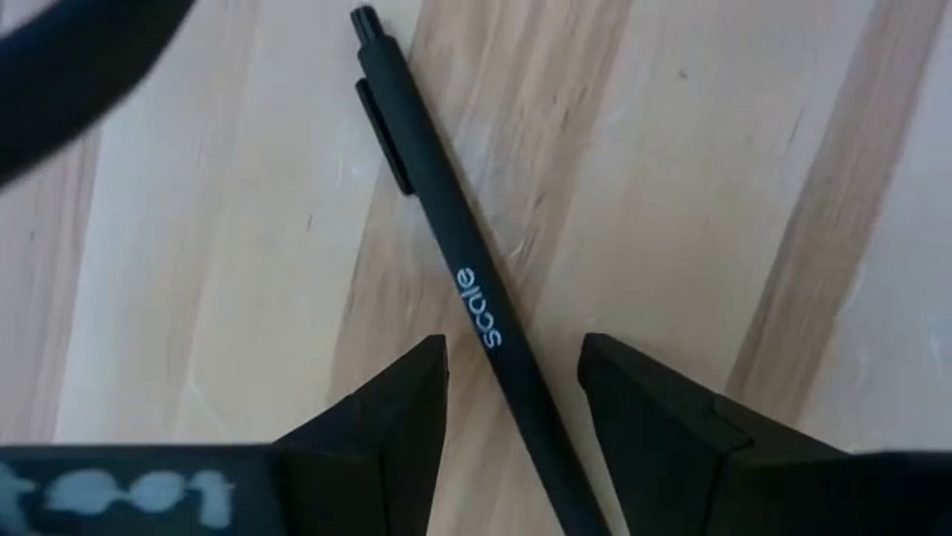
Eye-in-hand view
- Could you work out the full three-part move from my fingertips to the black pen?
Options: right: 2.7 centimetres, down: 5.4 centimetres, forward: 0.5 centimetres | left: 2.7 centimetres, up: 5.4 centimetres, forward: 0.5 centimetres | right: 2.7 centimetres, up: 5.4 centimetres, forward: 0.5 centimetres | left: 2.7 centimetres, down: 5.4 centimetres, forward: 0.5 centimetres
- left: 2.7 centimetres, up: 5.4 centimetres, forward: 0.5 centimetres
